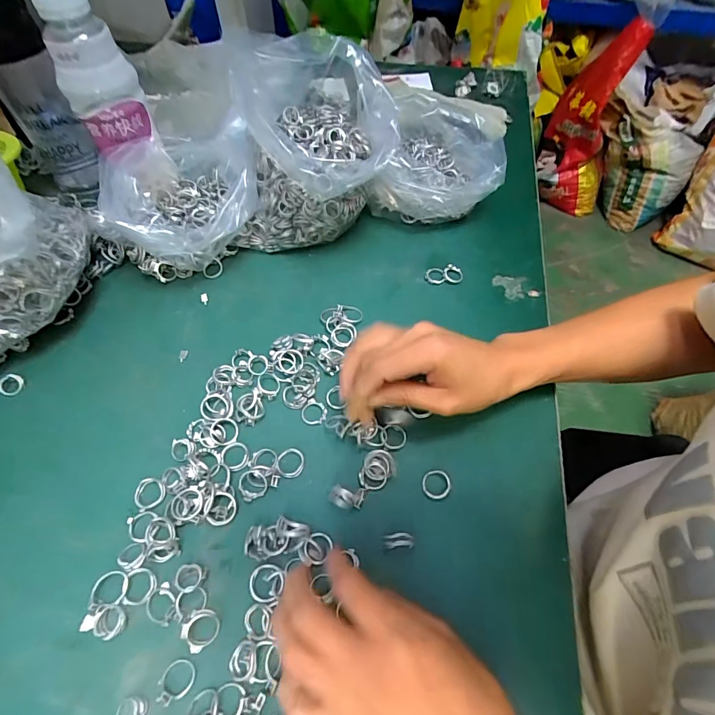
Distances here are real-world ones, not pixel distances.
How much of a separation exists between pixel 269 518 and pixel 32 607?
15.9 cm

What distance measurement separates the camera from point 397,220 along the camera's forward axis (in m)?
0.461

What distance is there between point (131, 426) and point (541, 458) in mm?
332

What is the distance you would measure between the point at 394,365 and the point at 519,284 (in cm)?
22.2

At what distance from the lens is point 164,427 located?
0.330 m

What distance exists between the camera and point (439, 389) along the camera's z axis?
273 millimetres

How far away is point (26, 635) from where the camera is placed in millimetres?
256

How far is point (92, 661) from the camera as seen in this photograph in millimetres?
248

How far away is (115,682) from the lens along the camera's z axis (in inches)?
9.52

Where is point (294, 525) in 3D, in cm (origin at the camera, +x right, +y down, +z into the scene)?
(-4.4, 11.7, 28.0)

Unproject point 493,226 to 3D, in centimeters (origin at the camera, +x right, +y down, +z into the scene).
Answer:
(15.4, -14.8, 45.6)

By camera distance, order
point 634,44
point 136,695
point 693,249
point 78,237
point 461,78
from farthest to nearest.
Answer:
point 693,249 > point 634,44 > point 461,78 > point 78,237 > point 136,695

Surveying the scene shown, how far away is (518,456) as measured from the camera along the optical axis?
31.5 cm

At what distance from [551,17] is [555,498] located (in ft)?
5.331

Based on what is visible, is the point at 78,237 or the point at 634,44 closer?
the point at 78,237

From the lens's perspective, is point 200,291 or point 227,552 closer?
point 227,552

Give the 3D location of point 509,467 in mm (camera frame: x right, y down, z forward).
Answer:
(117, 84, 309)

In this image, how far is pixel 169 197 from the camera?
0.421m

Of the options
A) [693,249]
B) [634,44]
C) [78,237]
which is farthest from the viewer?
[693,249]

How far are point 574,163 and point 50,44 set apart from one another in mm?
1658

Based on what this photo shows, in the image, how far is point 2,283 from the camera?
30.9 centimetres

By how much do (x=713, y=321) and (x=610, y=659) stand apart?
0.230 metres

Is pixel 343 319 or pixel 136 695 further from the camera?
pixel 343 319
